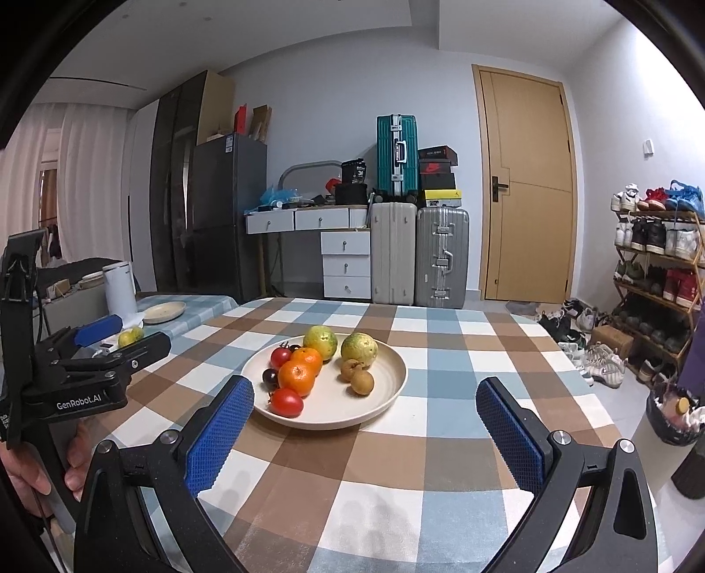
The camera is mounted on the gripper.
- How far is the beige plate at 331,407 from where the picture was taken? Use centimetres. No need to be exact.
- ~28 cm
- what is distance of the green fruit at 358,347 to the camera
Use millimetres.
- ~336 mm
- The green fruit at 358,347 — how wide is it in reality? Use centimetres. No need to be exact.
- ~5 cm
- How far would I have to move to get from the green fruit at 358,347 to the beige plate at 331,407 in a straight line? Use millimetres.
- ~87 mm
